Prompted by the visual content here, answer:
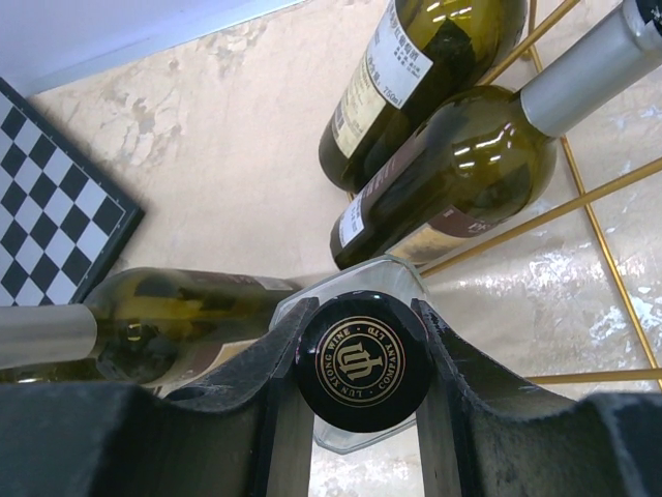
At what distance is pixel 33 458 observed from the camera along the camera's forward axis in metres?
0.036

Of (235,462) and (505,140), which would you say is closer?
(235,462)

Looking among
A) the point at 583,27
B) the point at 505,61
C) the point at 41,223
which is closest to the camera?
the point at 505,61

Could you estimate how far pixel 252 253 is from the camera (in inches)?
18.67

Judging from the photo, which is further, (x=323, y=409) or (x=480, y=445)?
(x=323, y=409)

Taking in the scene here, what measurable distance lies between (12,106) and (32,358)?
53.6cm

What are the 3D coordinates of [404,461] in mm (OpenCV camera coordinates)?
(66, 188, 390)

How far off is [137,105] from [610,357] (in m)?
0.568

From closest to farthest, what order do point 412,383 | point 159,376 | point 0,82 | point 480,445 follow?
point 480,445, point 412,383, point 159,376, point 0,82

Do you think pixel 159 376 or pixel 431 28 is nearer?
pixel 431 28

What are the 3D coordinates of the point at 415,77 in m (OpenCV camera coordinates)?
(0.048, -0.098, 0.254)

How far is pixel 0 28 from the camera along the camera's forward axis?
0.554 meters

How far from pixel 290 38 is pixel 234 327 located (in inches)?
12.84

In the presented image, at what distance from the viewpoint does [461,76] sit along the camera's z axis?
0.811 ft

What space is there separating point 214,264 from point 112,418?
46.7 cm

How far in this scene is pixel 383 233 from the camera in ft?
0.980

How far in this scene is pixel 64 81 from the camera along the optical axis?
2.020 feet

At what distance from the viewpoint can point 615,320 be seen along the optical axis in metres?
0.335

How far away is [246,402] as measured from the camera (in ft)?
0.231

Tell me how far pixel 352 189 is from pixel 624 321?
0.246 meters

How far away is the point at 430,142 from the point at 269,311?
19.2 cm

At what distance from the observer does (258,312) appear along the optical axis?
343 mm

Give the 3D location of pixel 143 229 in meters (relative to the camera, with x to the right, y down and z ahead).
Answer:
(-0.214, -0.022, 0.535)
